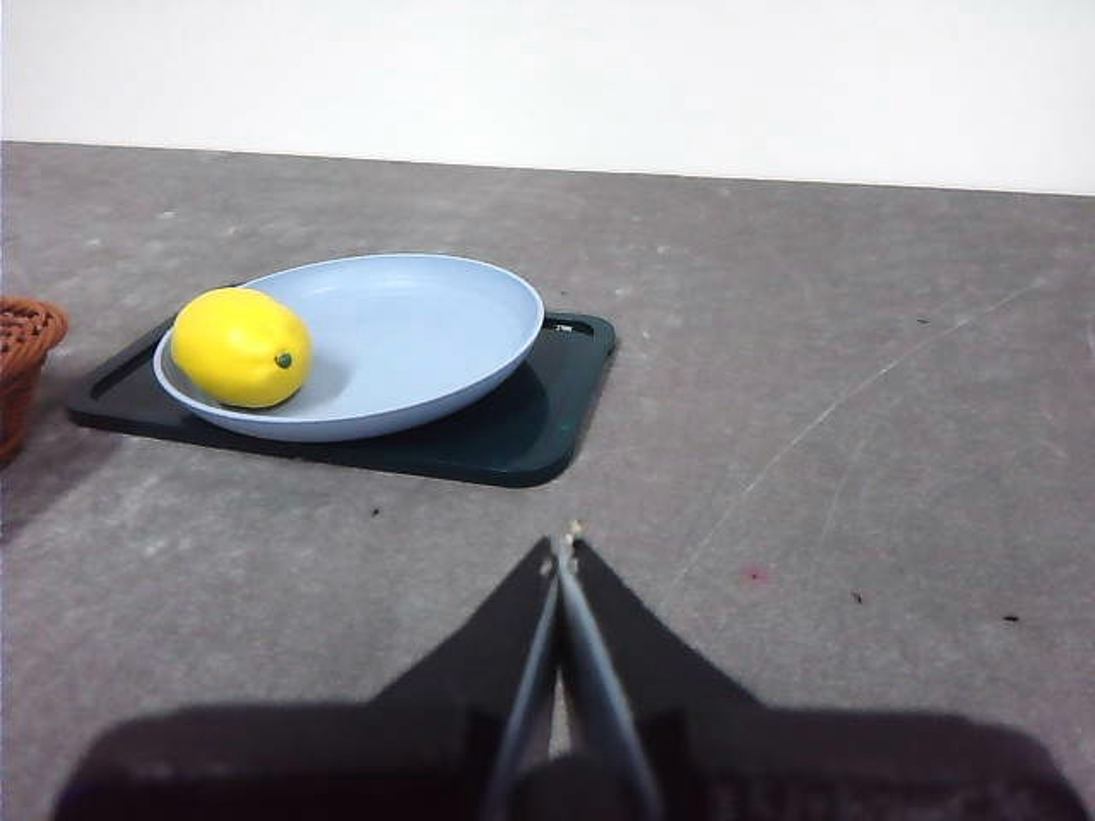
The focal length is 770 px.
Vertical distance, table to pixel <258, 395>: 2.7 cm
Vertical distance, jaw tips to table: 12.5 cm
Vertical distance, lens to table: 21.7 cm
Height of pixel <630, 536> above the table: 0.0 cm
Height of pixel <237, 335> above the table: 5.5 cm
